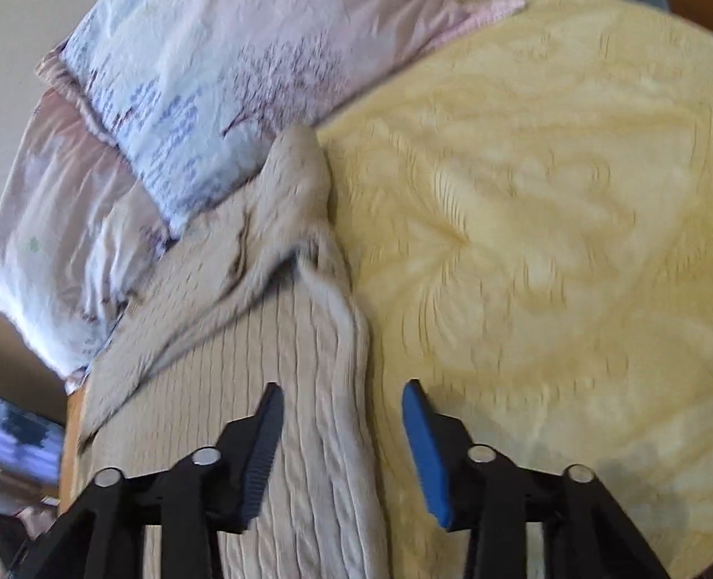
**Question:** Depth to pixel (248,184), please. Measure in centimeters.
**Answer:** 32.7 cm

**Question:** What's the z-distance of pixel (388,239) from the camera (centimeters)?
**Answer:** 17.8 cm

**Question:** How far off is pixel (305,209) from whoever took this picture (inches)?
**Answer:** 7.8 in

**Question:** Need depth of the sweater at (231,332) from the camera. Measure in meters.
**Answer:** 0.218 m

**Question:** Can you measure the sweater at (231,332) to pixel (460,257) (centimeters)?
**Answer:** 15.4 cm

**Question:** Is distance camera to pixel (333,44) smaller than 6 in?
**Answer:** no

